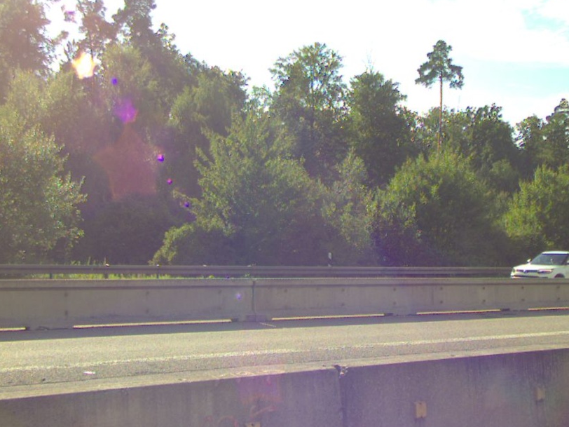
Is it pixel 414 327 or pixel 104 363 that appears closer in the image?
pixel 104 363

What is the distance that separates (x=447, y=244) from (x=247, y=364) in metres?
32.8

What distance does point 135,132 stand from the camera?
51.4 metres

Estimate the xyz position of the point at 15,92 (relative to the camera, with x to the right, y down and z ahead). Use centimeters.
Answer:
(-1760, -765, 4401)

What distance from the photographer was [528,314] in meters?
15.2

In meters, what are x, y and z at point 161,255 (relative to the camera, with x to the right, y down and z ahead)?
(-5.43, 1.76, 29.85)

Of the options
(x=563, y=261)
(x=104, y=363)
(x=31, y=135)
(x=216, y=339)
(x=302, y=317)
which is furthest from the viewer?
(x=563, y=261)

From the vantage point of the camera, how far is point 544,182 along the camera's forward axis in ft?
155

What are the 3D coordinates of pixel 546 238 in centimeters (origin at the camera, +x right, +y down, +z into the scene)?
(1600, 151, 4429)

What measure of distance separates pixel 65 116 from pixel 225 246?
2017cm

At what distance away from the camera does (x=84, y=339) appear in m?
9.17

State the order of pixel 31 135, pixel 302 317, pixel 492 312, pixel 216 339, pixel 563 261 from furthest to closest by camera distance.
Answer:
1. pixel 563 261
2. pixel 31 135
3. pixel 492 312
4. pixel 302 317
5. pixel 216 339

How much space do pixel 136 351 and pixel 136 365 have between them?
87cm

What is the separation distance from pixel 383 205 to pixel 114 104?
74.9 feet

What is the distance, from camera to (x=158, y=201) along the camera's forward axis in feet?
135

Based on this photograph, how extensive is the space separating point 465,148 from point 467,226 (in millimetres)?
4343

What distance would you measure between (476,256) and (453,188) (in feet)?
12.3

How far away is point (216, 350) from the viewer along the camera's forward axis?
8.62 metres

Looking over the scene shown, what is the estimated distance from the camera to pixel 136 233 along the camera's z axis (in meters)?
39.7

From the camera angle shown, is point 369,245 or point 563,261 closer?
point 563,261

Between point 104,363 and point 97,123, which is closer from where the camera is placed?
point 104,363

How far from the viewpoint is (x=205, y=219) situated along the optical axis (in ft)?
100

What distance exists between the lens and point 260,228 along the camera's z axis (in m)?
31.3
